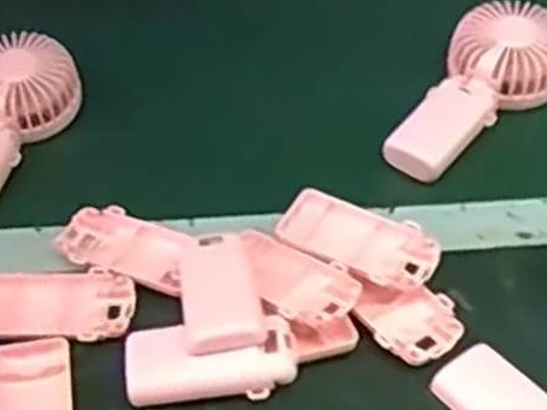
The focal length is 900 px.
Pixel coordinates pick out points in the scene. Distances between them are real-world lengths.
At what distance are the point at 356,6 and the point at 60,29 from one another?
1.002ft

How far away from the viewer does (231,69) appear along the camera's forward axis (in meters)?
0.825

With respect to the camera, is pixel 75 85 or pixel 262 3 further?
pixel 262 3

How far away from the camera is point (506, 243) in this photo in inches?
23.30

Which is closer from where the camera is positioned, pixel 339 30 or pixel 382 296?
pixel 382 296

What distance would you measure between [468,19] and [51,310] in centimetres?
39.0

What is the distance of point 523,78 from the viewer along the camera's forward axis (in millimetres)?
677

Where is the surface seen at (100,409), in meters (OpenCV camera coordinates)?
(-0.096, 0.113, 0.494)

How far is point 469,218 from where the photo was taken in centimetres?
60.1

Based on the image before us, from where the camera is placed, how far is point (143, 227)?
568mm

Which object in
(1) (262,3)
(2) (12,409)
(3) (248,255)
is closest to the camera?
(2) (12,409)

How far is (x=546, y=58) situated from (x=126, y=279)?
355 mm

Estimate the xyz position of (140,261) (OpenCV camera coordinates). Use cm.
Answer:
(-8.4, 3.6, 56.3)

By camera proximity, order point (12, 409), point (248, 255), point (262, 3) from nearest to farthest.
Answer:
point (12, 409), point (248, 255), point (262, 3)

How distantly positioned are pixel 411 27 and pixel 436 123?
10.17 inches

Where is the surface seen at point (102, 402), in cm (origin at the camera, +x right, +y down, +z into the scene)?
(-9.5, 11.0, 49.7)

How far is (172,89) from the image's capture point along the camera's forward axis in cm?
79.6

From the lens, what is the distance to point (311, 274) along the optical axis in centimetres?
54.1

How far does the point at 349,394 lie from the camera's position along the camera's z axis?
19.84 inches

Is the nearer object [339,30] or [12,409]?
[12,409]

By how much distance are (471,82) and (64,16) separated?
304 millimetres

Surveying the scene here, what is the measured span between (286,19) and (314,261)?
0.356 m

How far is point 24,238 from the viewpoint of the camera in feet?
1.879
